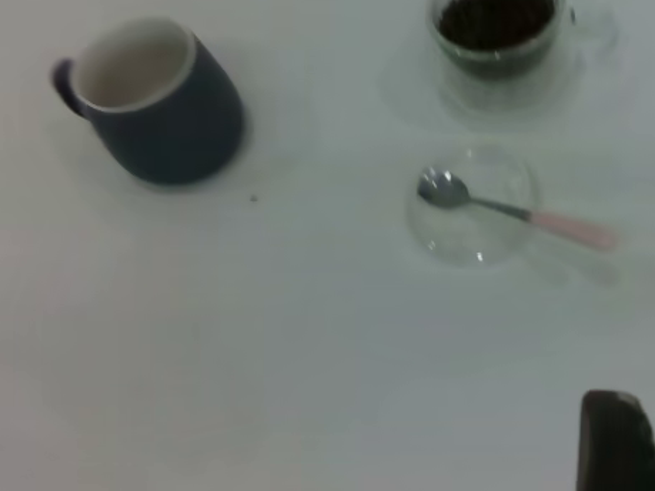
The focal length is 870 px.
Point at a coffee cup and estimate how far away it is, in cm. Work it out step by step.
Location: (149, 86)
Endpoints: (103, 35), (213, 172)
Size in the image = sqrt((213 - 103)**2 + (172 - 35)**2) = 176 px
Real size ~ 11.0 cm
Depth = focal length * real size / size in the image = 870 * 11.0 / 176 = 54.4 cm
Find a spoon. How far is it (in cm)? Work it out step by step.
Location: (441, 189)
Endpoints: (418, 181), (613, 246)
Size in the image = sqrt((613 - 418)**2 + (246 - 181)**2) = 206 px
Real size ~ 13.2 cm
Depth = focal length * real size / size in the image = 870 * 13.2 / 206 = 55.7 cm
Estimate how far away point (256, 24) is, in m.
0.66
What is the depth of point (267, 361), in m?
0.52
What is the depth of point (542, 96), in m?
0.59
